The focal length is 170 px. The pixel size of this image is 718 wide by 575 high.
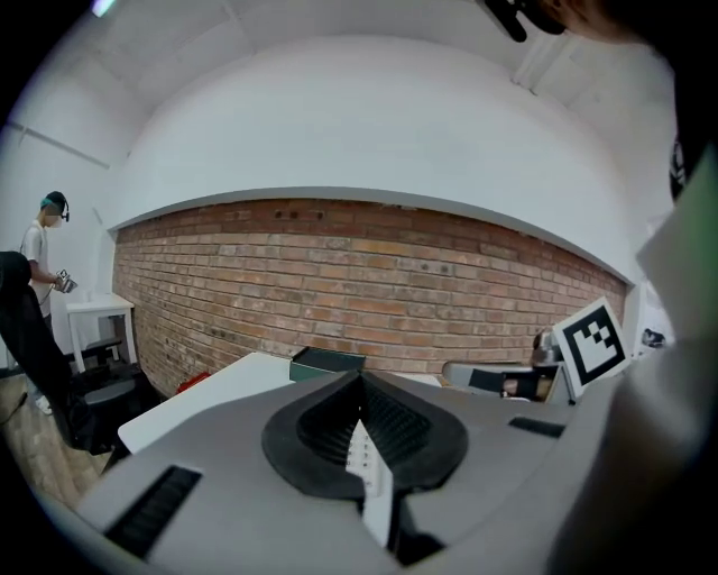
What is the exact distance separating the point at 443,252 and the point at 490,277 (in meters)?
0.257

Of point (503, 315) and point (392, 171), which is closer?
point (392, 171)

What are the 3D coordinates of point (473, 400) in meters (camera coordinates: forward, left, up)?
(0.060, -0.052, -0.051)

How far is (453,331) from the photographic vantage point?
648 millimetres

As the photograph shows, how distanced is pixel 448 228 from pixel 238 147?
1.015m

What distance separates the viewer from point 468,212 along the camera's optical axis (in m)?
0.566

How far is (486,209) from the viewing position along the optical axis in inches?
19.99

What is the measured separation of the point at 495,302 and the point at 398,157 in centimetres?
72.3

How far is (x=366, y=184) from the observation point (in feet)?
1.711

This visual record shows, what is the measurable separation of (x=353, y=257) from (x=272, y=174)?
0.462 meters

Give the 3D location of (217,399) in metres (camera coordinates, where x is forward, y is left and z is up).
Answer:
(0.338, 0.395, -0.310)

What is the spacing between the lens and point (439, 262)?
653 millimetres

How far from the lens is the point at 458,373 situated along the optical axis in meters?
0.156

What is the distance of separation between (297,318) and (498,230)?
988 millimetres

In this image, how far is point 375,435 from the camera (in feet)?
0.282

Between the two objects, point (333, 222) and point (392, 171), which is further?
point (333, 222)

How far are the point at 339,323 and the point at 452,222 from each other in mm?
642

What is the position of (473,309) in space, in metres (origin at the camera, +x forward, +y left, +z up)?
(0.646, -0.495, -0.093)

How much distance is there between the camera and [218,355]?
695 millimetres

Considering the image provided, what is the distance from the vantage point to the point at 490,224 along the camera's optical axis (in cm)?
63.9
